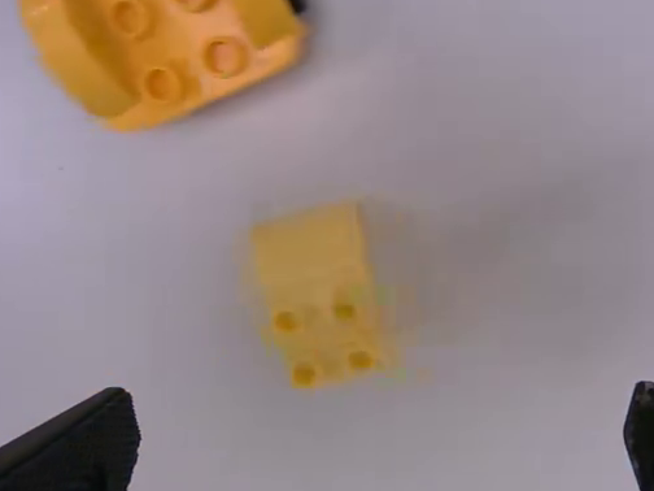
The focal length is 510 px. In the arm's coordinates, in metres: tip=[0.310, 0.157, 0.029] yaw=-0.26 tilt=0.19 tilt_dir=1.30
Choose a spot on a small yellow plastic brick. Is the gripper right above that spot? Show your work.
Small yellow plastic brick: pixel (313, 292)
Where the gripper would land: (380, 309)
Gap right in the picture ≈ -0.018 m
Gap up in the picture ≈ 0.006 m
Picture right, in the arm's axes = (cos(yaw), sin(yaw)) = (cos(-0.26), sin(-0.26)) = (0.966, -0.257)
Picture up, in the arm's axes = (-sin(yaw), cos(yaw)) = (0.257, 0.966)
Move = gap right × picture right + gap up × picture up = -0.018 × (0.966, -0.257) + 0.006 × (0.257, 0.966) = (-0.016, 0.010) m
Goal = tip + move = (0.310, 0.157) + (-0.016, 0.010) = (0.294, 0.167) m
Length of the move = √((-0.016)² + 0.010²) = 0.019 m
Lined up (within 0.02 m)? 0.019 < 0.02, so yes
